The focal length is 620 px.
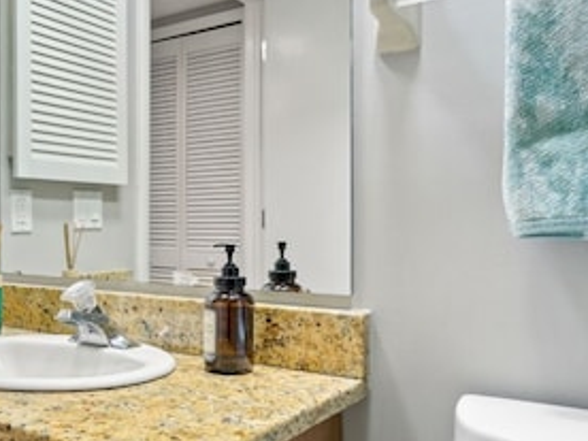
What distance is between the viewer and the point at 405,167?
1.07m

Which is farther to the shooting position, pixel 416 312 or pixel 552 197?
pixel 416 312

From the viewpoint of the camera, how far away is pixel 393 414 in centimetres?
106

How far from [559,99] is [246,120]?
542 millimetres

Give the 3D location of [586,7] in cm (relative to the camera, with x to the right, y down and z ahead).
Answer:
(36, -27, 86)

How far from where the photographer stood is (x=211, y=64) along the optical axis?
1256 millimetres

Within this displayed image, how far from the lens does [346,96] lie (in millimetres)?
1122

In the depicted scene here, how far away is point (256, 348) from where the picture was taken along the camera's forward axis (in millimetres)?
1124

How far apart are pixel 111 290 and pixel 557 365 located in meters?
0.88

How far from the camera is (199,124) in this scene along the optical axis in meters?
1.27

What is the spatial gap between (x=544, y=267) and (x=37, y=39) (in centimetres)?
129

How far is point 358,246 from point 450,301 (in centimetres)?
17

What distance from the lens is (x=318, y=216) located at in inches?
44.6

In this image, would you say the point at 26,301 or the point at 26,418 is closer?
the point at 26,418

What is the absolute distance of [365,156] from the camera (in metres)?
1.10

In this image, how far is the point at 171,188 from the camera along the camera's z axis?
1302 mm

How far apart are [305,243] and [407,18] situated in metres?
0.41

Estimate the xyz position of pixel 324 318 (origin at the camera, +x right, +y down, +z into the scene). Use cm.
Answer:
(4, 17, 108)

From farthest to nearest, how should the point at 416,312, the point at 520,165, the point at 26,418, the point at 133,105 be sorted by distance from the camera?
the point at 133,105 > the point at 416,312 > the point at 520,165 > the point at 26,418

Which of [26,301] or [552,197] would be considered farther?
[26,301]

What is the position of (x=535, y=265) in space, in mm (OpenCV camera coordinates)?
(341, 66, 985)

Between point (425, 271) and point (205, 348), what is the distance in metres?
0.39

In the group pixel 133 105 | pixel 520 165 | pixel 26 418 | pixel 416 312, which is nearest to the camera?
pixel 26 418
